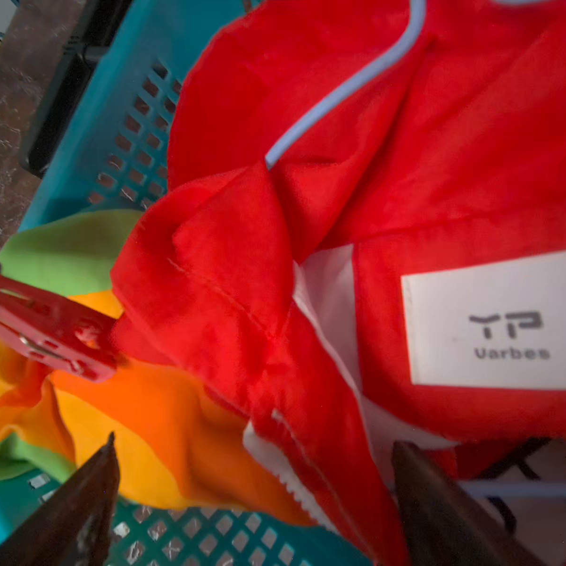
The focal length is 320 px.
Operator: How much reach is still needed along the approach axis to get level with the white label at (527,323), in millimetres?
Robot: 9 millimetres.
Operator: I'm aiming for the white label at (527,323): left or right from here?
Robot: Right.
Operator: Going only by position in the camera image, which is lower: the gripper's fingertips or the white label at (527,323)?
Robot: The gripper's fingertips.
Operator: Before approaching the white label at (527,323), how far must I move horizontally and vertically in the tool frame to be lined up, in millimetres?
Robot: Right: 73 millimetres and up: 40 millimetres.
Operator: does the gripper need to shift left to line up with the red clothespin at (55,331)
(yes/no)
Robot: Yes.
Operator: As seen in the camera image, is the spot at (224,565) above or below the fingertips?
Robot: Below.
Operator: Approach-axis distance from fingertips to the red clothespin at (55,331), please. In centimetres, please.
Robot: 2.2 centimetres.
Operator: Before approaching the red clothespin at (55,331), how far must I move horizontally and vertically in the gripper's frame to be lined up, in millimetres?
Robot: Left: 65 millimetres and up: 27 millimetres.
